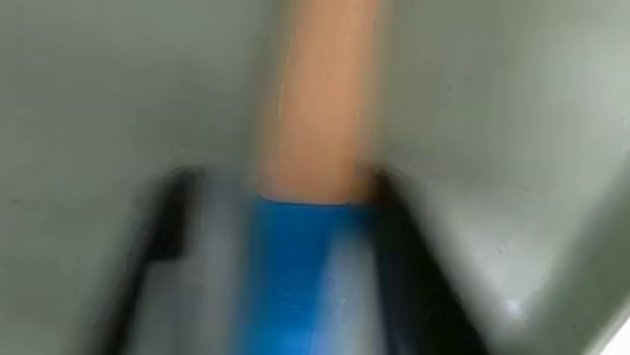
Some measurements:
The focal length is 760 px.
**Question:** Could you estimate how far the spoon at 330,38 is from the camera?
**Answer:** 0.106 meters

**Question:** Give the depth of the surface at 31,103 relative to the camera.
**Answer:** 0.110 meters

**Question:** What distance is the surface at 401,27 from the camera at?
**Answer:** 0.111 meters

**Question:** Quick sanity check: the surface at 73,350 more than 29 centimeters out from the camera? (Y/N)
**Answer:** N

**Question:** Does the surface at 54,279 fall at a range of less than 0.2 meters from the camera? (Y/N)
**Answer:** Y

